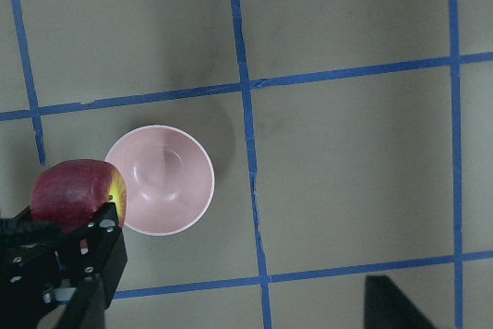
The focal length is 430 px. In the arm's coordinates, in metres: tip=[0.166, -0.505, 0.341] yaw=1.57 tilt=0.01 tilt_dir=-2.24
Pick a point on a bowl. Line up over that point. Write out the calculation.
Bowl: at (165, 168)
Where the gripper would land: (214, 154)
Error right in the picture ~ -0.058 m
Error up in the picture ~ -0.015 m
Picture right, in the arm's axes = (cos(yaw), sin(yaw)) = (cos(1.57), sin(1.57)) = (0.001, 1.000)
Picture up, in the arm's axes = (-sin(yaw), cos(yaw)) = (-1.000, 0.001)
Move = error right * picture right + error up * picture up = -0.058 * (0.001, 1.000) + (-0.015) * (-1.000, 0.001) = (0.015, -0.058) m
Goal = tip + move = (0.166, -0.505) + (0.015, -0.058) = (0.181, -0.563) m
Distance to move = sqrt(0.015**2 + (-0.058)**2) = 0.060 m
Lined up before the move (within 0.02 m)? 0.060 >= 0.02, so no
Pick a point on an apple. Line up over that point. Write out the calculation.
Apple: at (73, 189)
Where the gripper would land: (214, 154)
Error right in the picture ~ -0.110 m
Error up in the picture ~ 0.002 m
Picture right, in the arm's axes = (cos(yaw), sin(yaw)) = (cos(1.57), sin(1.57)) = (0.001, 1.000)
Picture up, in the arm's axes = (-sin(yaw), cos(yaw)) = (-1.000, 0.001)
Move = error right * picture right + error up * picture up = -0.110 * (0.001, 1.000) + 0.002 * (-1.000, 0.001) = (-0.002, -0.110) m
Goal = tip + move = (0.166, -0.505) + (-0.002, -0.110) = (0.164, -0.615) m
Distance to move = sqrt((-0.002)**2 + (-0.110)**2) = 0.110 m
Lined up before the move (within 0.02 m)? 0.110 >= 0.02, so no
